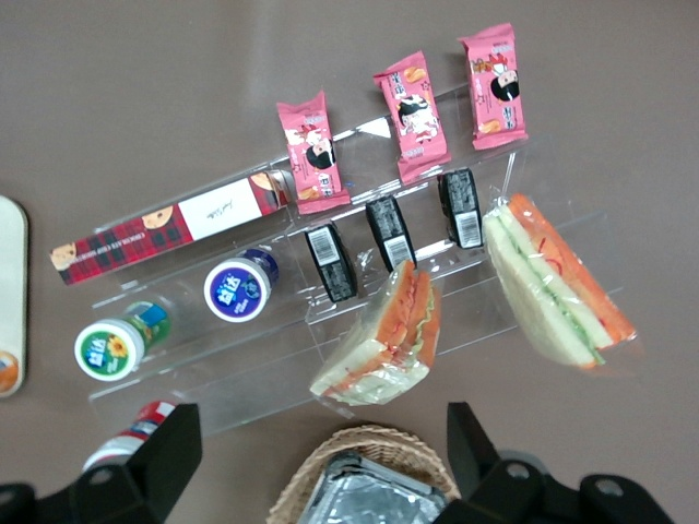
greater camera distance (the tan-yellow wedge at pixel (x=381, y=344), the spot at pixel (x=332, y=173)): The spot at pixel (x=332, y=173)
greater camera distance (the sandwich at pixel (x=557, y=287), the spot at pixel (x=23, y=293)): The spot at pixel (x=23, y=293)
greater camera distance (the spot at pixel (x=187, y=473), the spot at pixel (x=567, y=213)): The spot at pixel (x=567, y=213)
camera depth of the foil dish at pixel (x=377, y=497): 50.2 centimetres
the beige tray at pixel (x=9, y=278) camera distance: 53.7 centimetres
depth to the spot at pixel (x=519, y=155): 51.1 centimetres
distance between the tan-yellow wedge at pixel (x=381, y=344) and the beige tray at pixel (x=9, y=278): 52.7 centimetres
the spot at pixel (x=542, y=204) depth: 52.2 centimetres
